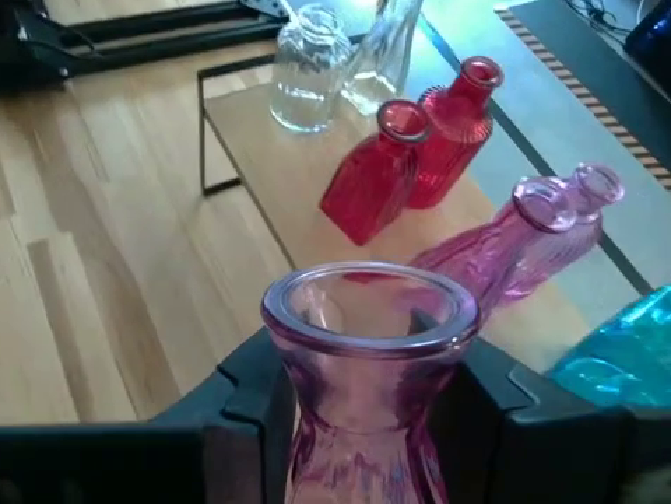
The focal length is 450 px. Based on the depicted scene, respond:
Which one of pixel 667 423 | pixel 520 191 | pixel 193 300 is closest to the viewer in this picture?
pixel 667 423

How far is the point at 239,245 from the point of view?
1.667 ft

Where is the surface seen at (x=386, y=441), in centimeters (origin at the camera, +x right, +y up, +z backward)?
(0.8, -3.1, -7.5)

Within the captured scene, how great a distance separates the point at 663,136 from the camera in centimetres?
222.8

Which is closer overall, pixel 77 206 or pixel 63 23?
pixel 77 206

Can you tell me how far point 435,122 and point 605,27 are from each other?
2912 millimetres

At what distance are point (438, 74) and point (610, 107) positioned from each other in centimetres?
88.7

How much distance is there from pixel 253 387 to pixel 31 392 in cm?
43.0

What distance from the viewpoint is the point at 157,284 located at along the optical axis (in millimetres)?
464

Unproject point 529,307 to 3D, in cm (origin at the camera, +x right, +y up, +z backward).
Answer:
(15.8, -4.5, -37.9)

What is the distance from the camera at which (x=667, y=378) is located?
0.876 ft

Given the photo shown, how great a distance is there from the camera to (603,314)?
164.9 centimetres

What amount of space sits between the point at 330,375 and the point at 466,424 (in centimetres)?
2.5

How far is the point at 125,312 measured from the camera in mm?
444

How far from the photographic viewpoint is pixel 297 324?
0.073 m

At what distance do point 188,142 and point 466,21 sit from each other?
2.222 metres

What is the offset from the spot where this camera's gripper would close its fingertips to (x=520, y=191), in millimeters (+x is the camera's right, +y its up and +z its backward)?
(90, 50, -128)

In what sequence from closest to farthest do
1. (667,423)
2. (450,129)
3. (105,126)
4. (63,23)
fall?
(667,423) → (450,129) → (105,126) → (63,23)

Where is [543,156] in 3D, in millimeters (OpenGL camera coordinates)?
(883, 409, -1977)

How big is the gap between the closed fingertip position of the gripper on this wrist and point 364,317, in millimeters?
18

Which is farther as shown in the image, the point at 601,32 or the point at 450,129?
the point at 601,32

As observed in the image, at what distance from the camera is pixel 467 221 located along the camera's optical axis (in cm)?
41.0

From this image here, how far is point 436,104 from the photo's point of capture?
32.9cm

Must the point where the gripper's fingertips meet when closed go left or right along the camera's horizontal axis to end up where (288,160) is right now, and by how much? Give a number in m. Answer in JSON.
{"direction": "left", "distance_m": 0.046}

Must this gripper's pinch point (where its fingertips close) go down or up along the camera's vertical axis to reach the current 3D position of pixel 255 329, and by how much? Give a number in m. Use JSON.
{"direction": "down", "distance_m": 0.062}

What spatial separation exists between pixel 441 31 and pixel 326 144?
215.1 centimetres

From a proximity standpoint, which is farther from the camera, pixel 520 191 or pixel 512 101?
pixel 512 101
